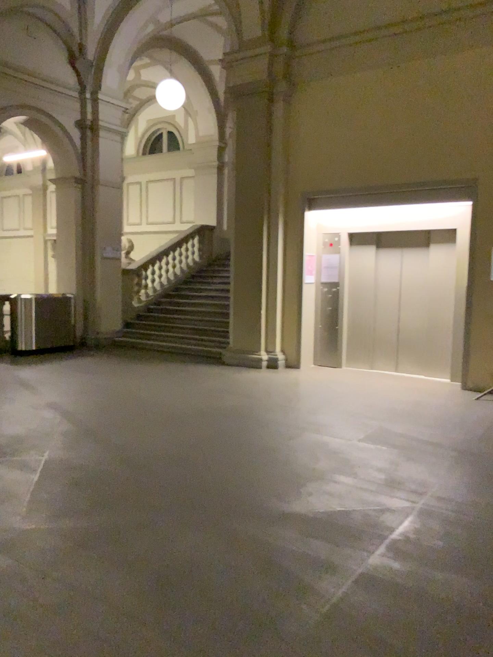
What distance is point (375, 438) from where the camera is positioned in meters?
4.70

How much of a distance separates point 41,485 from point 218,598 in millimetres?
1709

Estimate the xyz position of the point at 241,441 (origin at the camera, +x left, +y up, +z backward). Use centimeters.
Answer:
(3, -100, -457)

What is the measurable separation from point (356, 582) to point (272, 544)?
497 millimetres

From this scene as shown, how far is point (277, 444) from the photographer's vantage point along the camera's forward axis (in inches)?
178

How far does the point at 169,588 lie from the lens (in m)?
2.41

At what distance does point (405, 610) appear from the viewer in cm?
230

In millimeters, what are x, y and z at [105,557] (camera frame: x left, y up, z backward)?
(680, -1144, -2660)

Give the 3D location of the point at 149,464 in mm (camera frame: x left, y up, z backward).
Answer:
(697, -1035, -3957)

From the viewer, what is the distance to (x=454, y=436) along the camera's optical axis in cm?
475

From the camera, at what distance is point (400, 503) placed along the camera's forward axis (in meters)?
3.39

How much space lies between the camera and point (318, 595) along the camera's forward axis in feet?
7.84

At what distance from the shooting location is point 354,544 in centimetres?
286

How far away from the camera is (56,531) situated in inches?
115

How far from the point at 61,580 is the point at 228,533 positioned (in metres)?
0.87
